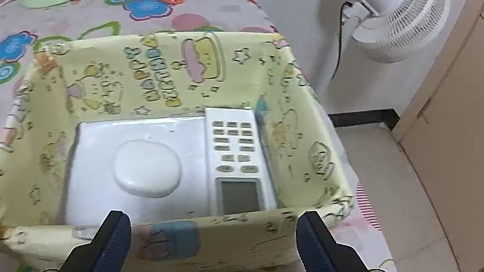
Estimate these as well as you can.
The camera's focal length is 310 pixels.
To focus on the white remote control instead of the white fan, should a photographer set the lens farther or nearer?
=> nearer
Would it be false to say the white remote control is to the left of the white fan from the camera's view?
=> no
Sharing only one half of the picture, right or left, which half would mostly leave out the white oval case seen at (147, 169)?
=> right
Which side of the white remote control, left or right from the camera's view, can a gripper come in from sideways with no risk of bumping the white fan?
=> left
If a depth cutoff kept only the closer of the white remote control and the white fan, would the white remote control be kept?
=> yes
